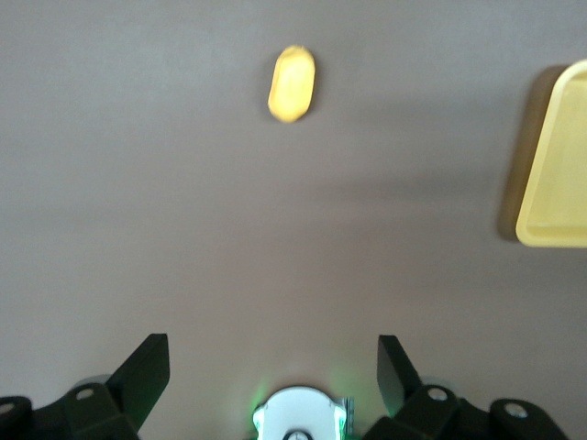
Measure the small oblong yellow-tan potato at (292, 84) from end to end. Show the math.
True size ≈ 9.5 cm
Edge pixels: (284, 122), (300, 47)
Apparent size = √((300 − 284)² + (122 − 47)²) = 77 px
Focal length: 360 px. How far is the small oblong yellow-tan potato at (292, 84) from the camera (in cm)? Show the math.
Distance from the camera = focal length × true size ÷ apparent size = 360 × 9.5 ÷ 77 = 44.4 cm
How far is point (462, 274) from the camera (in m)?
0.593
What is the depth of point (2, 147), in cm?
53.2
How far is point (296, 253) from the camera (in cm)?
58.7
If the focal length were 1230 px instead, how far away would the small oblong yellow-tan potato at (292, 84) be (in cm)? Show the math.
Distance from the camera = focal length × true size ÷ apparent size = 1230 × 9.5 ÷ 77 = 151.8 cm
